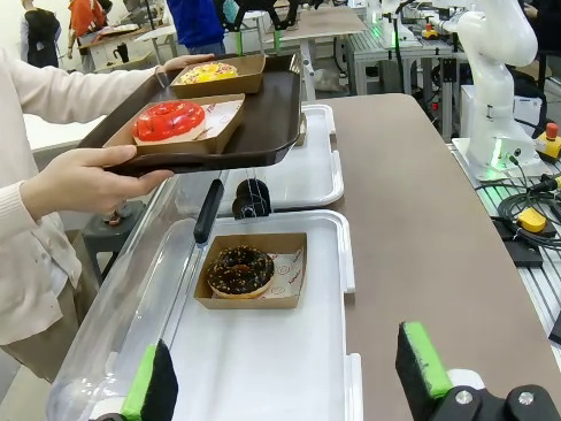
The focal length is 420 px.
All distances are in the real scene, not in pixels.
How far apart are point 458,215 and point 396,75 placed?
2415 millimetres

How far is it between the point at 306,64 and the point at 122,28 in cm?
230.1

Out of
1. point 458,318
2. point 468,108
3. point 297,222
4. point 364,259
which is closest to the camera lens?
point 458,318

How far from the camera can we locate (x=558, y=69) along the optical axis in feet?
11.318

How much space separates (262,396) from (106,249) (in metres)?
1.403

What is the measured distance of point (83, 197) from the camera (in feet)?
1.294

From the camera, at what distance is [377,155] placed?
840mm

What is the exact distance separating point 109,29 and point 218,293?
152.72 inches

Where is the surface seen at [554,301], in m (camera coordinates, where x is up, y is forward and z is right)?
(-0.162, 0.639, 0.507)

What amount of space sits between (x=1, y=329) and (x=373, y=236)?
0.650 metres

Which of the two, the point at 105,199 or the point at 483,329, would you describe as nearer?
the point at 105,199

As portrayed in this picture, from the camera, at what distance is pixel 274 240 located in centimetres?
61.5

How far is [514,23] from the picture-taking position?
75.4cm

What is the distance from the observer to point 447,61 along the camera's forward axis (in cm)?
224.8

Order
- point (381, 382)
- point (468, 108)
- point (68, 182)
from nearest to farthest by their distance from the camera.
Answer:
point (68, 182)
point (381, 382)
point (468, 108)

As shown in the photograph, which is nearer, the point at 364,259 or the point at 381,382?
the point at 381,382

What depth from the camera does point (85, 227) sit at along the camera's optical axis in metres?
1.683

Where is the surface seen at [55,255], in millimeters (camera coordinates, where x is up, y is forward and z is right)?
(-84, 699, -419)

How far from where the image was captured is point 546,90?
3.388 metres

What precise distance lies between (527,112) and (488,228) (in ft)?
6.403

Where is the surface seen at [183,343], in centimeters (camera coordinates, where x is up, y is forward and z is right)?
(-16.9, 50.1, -12.2)

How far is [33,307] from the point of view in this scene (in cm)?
62.2

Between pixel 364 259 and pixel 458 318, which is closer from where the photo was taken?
pixel 458 318
